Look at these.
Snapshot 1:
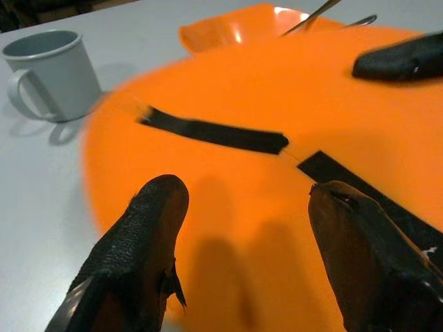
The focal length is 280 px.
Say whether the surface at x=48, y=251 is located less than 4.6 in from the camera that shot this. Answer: no
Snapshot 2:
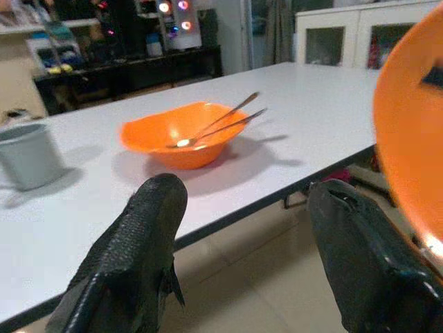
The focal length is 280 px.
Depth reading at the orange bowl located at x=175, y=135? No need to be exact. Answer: 19 in
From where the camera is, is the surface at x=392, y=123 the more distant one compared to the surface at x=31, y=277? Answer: no
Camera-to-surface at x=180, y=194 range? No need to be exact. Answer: 4 in
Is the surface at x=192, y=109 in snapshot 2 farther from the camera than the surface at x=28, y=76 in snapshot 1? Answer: yes
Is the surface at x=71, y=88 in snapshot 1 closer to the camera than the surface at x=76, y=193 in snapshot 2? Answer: yes
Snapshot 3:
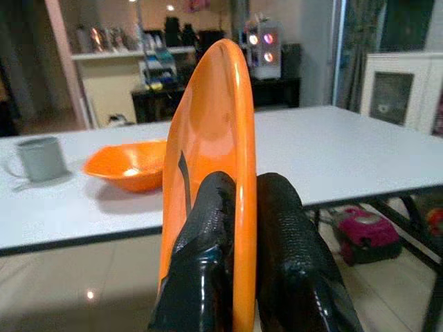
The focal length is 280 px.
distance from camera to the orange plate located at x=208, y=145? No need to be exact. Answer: 6 in
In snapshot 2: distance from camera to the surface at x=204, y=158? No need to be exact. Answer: 16 in
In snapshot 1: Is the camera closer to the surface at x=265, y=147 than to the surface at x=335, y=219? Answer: no
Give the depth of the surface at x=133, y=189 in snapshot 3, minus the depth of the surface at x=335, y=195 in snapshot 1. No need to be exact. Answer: 16 in
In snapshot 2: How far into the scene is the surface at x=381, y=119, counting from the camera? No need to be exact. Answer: 8 in
